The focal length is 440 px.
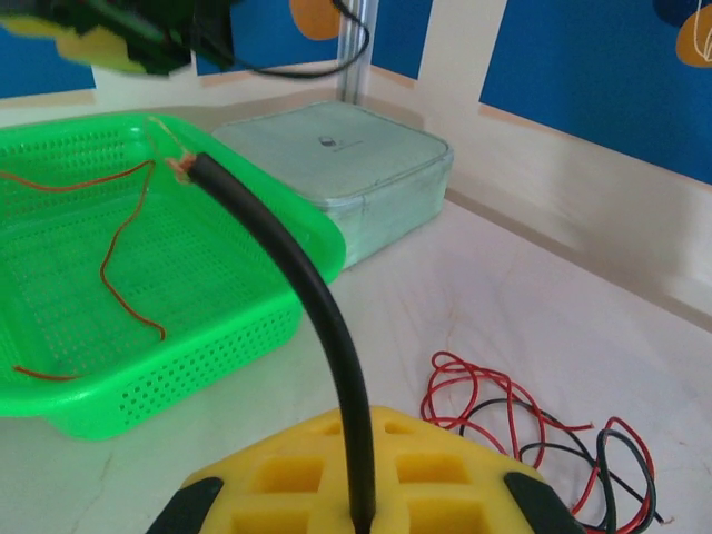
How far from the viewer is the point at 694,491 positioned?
1.054ft

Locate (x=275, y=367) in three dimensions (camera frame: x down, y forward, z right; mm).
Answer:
(85, 366, -68)

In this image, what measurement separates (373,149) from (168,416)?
1.187 ft

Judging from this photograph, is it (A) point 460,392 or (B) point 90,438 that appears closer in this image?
(B) point 90,438

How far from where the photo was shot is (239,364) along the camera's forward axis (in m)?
0.344

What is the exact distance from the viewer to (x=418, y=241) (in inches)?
21.35

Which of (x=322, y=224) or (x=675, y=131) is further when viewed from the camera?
(x=675, y=131)

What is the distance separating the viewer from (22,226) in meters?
0.465

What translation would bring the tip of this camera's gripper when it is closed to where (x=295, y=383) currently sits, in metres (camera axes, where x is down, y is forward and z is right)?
(0.060, 0.263, -0.052)

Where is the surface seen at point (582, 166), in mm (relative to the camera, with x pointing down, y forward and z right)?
(-128, 557, 289)

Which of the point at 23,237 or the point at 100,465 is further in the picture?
the point at 23,237

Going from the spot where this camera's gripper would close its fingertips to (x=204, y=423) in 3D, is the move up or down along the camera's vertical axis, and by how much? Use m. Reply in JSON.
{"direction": "down", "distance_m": 0.080}

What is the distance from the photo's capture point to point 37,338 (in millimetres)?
354

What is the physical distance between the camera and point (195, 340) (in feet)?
0.845

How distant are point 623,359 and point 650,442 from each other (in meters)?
0.090

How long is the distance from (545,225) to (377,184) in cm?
29.5

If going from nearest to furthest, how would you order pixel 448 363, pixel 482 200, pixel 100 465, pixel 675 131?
pixel 100 465
pixel 448 363
pixel 675 131
pixel 482 200

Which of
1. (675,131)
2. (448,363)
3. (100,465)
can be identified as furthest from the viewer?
(675,131)

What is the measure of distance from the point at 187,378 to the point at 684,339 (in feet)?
1.598

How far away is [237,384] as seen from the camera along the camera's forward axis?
0.349 m

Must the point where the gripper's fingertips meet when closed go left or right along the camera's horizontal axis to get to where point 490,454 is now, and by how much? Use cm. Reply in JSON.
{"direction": "right", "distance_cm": 2.0}

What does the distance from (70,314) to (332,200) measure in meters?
0.253

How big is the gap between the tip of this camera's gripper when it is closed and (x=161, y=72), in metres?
0.234

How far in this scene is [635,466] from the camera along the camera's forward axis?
33.2 centimetres

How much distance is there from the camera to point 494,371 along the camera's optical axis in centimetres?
38.2

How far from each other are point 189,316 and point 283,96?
1.382 ft

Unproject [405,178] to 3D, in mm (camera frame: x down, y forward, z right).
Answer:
(-99, 492, 55)
